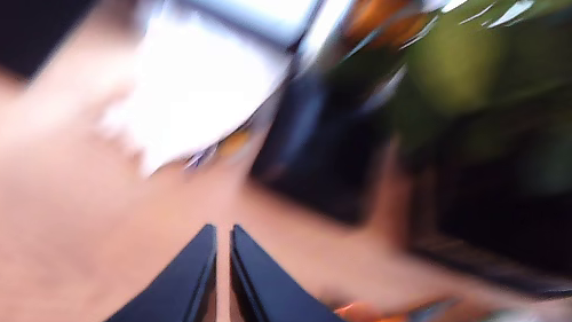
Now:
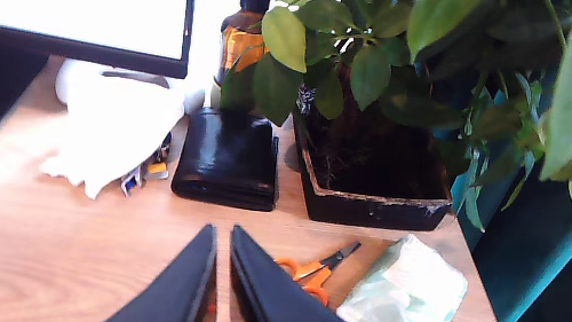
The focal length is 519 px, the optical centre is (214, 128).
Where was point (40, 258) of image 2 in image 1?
[84, 236]
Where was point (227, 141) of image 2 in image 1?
[323, 130]
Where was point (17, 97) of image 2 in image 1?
[90, 10]
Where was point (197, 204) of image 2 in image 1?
[272, 202]
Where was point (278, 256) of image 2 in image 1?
[355, 296]
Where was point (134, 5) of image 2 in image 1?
out of view
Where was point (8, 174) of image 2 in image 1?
[65, 115]
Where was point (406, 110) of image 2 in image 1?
out of view
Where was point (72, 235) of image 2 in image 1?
[124, 213]
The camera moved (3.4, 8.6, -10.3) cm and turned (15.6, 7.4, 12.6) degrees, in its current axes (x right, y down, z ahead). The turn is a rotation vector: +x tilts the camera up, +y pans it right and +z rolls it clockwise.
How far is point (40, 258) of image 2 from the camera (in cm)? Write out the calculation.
In image 1: (84, 236)
Lens distortion: small
With the camera's turn undone = (84, 236) rotated by (-15.6, -7.4, -12.6) degrees = (39, 443)
Shift in y = 443 - 258 = 185 px
Pixels from centre = 443 - 128 = 315 px
Depth = (focal length * move down - pixels from centre * move ahead) / shift = (519 * 8.6 - 315 * (-10.3)) / 185 = (4463.4 - (-3244.5)) / 185 = 7707.9 / 185 = 41.7 cm
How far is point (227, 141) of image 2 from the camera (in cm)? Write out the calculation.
In image 1: (323, 130)
Lens distortion: small
With the camera's turn undone = (323, 130) rotated by (-15.6, -7.4, -12.6) degrees = (271, 255)
Shift in y = 255 - 141 = 114 px
Pixels from centre = 255 - 128 = 127 px
Depth = (focal length * move down - pixels from centre * move ahead) / shift = (519 * 8.6 - 127 * (-10.3)) / 114 = (4463.4 - (-1308.1)) / 114 = 5771.5 / 114 = 50.6 cm
